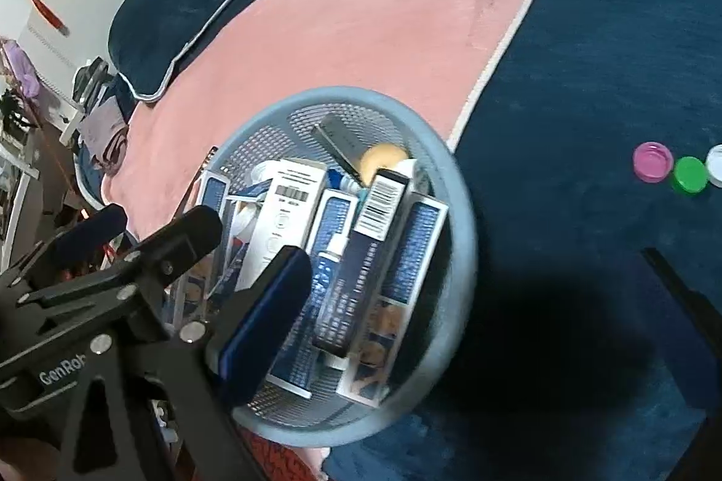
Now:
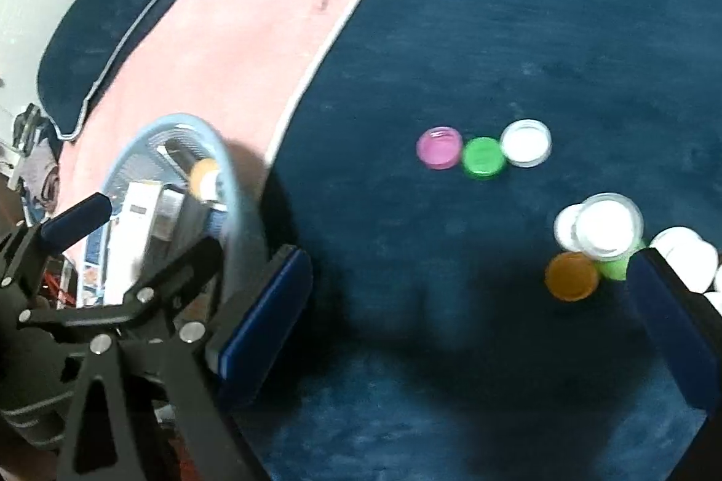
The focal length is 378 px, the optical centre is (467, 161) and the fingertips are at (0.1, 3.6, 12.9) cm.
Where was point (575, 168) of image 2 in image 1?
out of view
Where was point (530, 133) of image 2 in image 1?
out of view
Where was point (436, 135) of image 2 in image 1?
[649, 149]
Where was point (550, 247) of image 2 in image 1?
out of view
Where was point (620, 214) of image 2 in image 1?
out of view
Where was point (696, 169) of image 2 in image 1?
out of view
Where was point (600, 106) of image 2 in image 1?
out of view
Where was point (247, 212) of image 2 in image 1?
[471, 211]
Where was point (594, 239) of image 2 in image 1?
out of view
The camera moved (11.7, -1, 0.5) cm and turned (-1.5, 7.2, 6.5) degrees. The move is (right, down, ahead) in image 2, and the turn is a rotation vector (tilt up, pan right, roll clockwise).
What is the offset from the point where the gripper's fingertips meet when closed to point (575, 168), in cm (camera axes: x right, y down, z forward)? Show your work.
Match in image 1: out of view, so can't triangulate
Depth ≈ 23.4 cm
Right of the camera = (x - centre x) · depth / focal length = (575 - 467) · 23.4 / 378 = 6.7 cm
Down from the camera = (y - centre y) · depth / focal length = (168 - 161) · 23.4 / 378 = 0.4 cm
From the fingertips = (right, down, depth) - fingertips = (6.7, 0.4, 23.4) - (0.1, 3.6, 12.9) = (6.6, -3.2, 10.5) cm
Would closing now pinch that exact spot? no
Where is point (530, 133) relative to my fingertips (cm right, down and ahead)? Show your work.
Match in image 1: out of view, so can't triangulate
Depth ≈ 24.1 cm
Right of the camera = (x - centre x) · depth / focal length = (530 - 467) · 24.1 / 378 = 4.0 cm
Down from the camera = (y - centre y) · depth / focal length = (133 - 161) · 24.1 / 378 = -1.8 cm
From the fingertips = (right, down, depth) - fingertips = (4.0, -1.8, 24.1) - (0.1, 3.6, 12.9) = (3.9, -5.4, 11.2) cm
Would closing now pinch that exact spot? no
